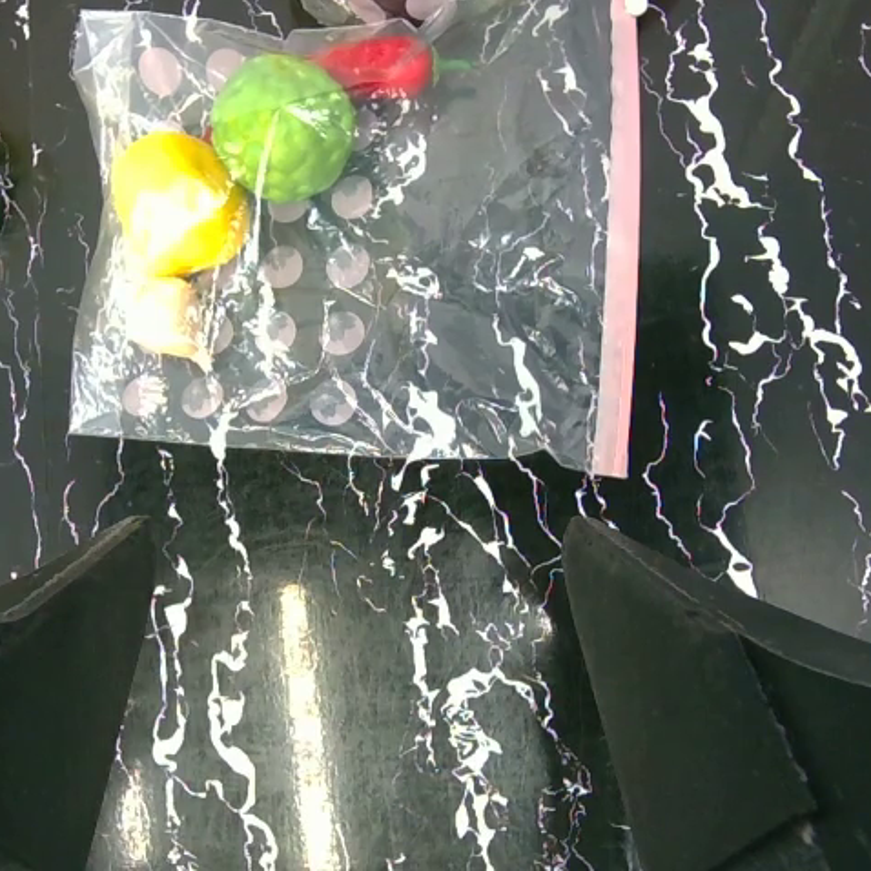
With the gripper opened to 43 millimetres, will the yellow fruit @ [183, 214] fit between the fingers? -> No
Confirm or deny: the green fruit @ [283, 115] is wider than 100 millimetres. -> No
